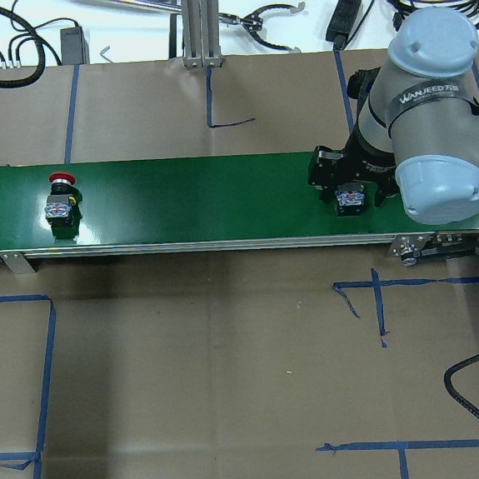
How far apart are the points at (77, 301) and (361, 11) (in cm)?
86.7
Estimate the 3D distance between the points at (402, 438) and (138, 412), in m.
0.360
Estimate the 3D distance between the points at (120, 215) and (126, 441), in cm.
32.9
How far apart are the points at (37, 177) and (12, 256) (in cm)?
13.2
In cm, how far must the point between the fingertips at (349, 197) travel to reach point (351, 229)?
5.1
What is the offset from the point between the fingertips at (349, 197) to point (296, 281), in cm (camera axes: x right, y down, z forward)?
-7.2, 12.3, 3.5
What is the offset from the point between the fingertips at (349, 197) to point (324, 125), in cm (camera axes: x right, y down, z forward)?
-0.4, -15.0, 15.1
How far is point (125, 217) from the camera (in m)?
0.868
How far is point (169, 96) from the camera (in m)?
1.047
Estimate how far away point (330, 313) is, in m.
0.862
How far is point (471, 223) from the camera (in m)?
0.829
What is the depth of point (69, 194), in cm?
86.4
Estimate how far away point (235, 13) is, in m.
1.218
